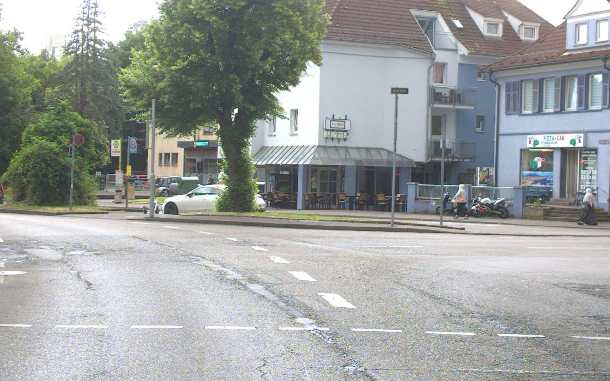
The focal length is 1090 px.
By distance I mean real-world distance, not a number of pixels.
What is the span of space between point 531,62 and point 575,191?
6.76 meters

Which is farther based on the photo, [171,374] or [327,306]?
[327,306]

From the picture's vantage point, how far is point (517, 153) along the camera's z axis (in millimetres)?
54018

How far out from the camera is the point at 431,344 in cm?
989

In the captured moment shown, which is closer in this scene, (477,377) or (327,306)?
(477,377)

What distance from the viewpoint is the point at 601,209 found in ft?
145

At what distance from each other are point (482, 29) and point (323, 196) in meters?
13.7

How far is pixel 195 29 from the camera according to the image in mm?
34648

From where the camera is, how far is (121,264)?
694 inches

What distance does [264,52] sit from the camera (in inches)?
1568

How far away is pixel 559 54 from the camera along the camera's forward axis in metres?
51.5

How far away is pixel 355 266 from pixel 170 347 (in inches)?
364

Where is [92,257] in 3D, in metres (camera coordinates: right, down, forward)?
(-3.64, 1.22, 18.83)

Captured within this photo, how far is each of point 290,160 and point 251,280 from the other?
43.6 m

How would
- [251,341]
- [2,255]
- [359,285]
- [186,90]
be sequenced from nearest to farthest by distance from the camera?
[251,341] < [359,285] < [2,255] < [186,90]

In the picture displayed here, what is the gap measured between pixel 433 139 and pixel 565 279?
134 feet

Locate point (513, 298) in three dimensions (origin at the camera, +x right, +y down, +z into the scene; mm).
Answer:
(2745, 1456, 14198)

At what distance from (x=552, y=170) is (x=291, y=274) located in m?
37.7

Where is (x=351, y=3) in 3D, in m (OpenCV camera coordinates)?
(2.66, -9.97, 59.48)

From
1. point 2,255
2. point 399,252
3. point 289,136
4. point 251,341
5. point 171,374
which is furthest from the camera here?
point 289,136

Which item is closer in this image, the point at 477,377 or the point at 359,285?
the point at 477,377

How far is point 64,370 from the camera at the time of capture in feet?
26.9

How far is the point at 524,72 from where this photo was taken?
53584 millimetres
